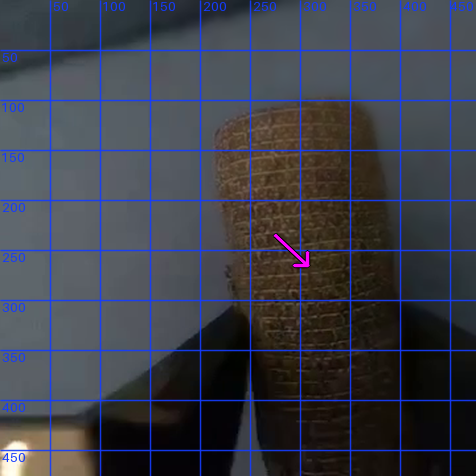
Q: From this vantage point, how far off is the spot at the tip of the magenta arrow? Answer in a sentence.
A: From the viewpoint of this photo, the spot at the tip of the magenta arrow is 9cm away.
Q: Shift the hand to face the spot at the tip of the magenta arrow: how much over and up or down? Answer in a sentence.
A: The end effector points straight at the spot at the tip of the magenta arrow after shifting 0cm to the left and 2cm up.
